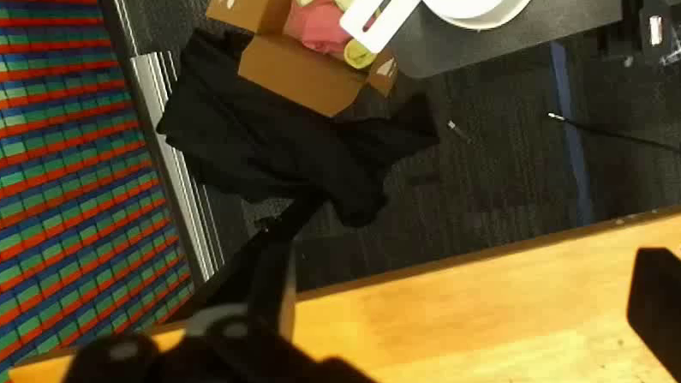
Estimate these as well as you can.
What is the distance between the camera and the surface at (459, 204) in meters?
Its depth is about 1.43 meters.

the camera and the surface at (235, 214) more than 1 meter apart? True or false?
True.

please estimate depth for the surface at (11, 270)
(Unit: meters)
The surface at (11, 270) sits about 0.95 meters away.

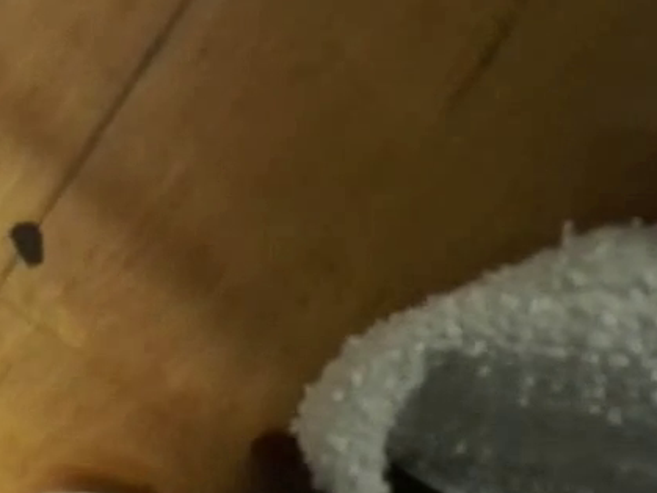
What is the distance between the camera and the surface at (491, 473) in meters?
Its depth is about 0.16 meters.

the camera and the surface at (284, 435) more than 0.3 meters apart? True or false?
False.

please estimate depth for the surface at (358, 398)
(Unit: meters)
The surface at (358, 398) sits about 0.15 meters away.

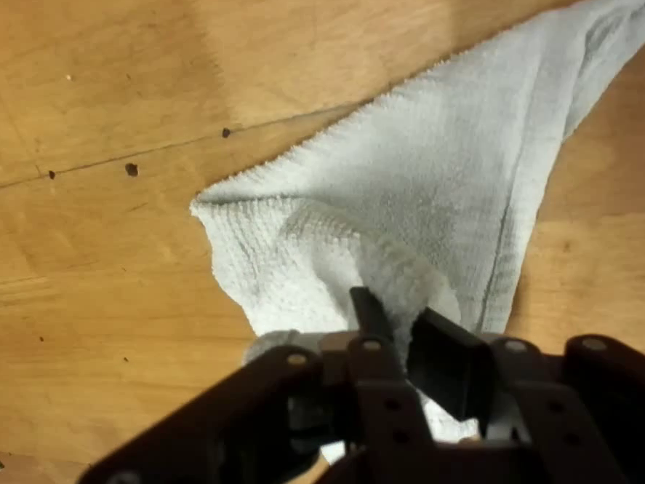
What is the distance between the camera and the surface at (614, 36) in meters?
Its depth is about 0.22 meters.

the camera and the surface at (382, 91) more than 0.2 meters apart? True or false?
True.

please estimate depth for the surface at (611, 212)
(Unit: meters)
The surface at (611, 212) sits about 0.25 meters away.

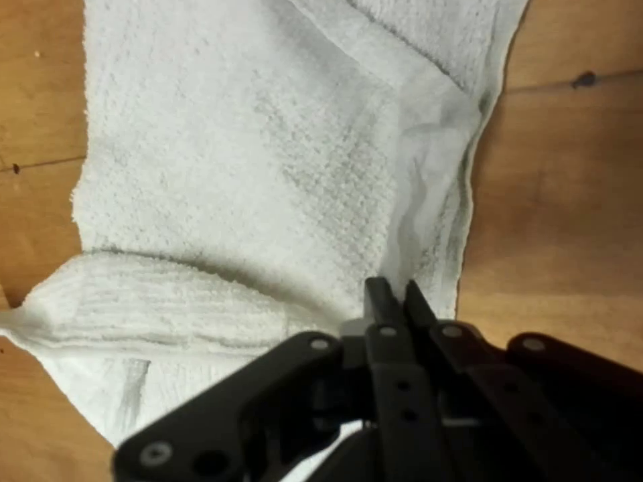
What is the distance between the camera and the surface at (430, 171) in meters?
Its depth is about 0.17 meters.

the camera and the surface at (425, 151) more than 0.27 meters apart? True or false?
False.

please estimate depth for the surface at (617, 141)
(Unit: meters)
The surface at (617, 141) sits about 0.16 meters away.

